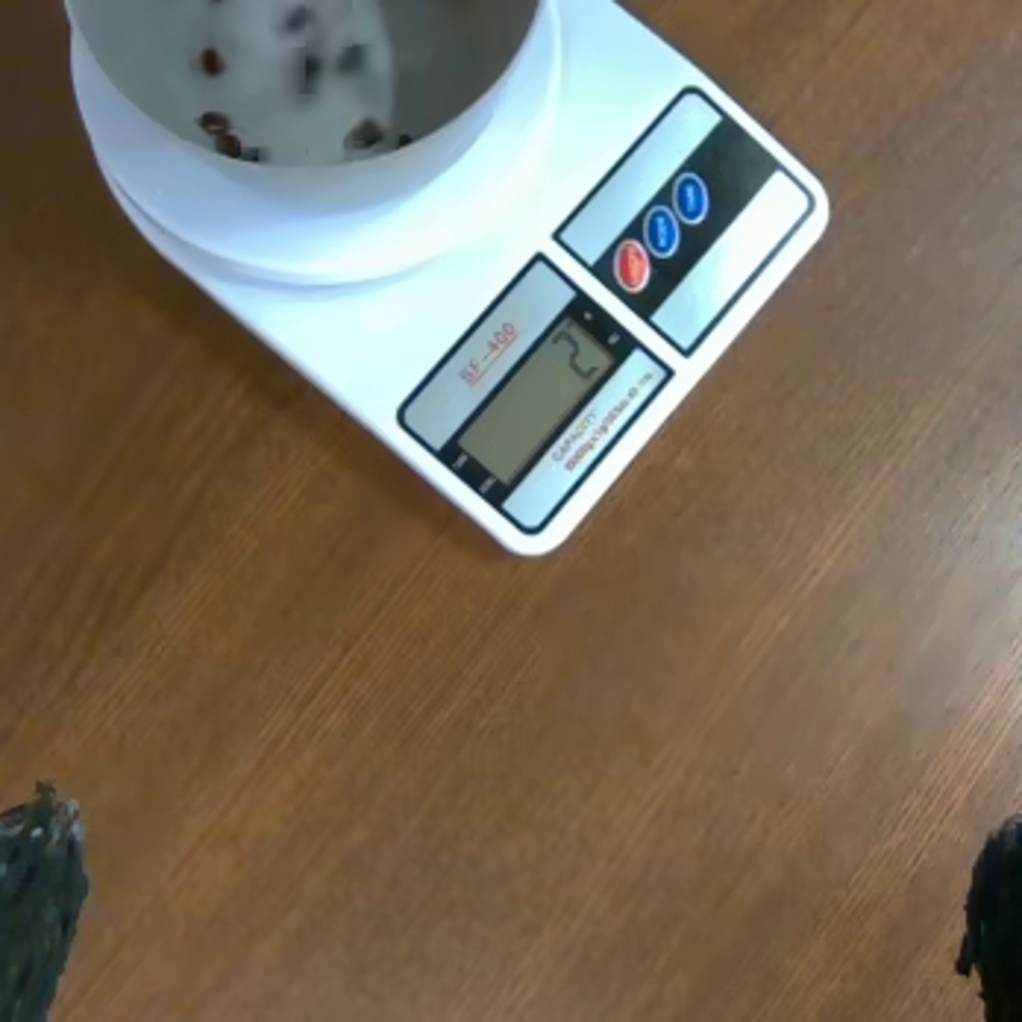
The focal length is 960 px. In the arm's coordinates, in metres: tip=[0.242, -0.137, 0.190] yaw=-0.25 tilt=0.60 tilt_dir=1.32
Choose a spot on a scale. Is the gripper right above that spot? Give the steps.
Scale: pixel (518, 298)
Spot straight below the gripper: (533, 732)
Offset right in the image ≈ -0.006 m
Offset up in the image ≈ 0.129 m
Image right, in the arm's axes = (cos(yaw), sin(yaw)) = (cos(-0.25), sin(-0.25)) = (0.969, -0.247)
Image up, in the arm's axes = (-sin(yaw), cos(yaw)) = (0.247, 0.969)
Move = offset right × image right + offset up × image up = -0.006 × (0.969, -0.247) + 0.129 × (0.247, 0.969) = (0.026, 0.126) m
Goal = tip + move = (0.242, -0.137) + (0.026, 0.126) = (0.268, -0.011) m
Length of the move = √(0.026² + 0.126²) = 0.129 m
Lined up (within 0.02 m)? 0.129 ≥ 0.02, so no
